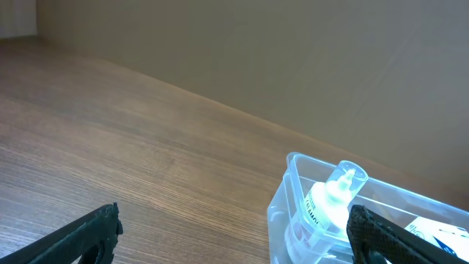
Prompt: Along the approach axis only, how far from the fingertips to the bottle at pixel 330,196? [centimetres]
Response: Around 11.8 centimetres

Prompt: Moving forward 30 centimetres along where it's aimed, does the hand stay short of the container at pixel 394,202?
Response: No

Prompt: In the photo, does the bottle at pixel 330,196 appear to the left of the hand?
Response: No

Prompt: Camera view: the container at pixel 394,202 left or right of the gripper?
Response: Right

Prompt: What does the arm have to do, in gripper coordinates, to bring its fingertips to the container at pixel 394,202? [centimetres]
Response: 22.5 centimetres to the right, 16.2 centimetres down and 18.5 centimetres forward

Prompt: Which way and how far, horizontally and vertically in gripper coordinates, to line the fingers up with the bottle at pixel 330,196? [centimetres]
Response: 9.8 centimetres to the right and 9.3 centimetres down

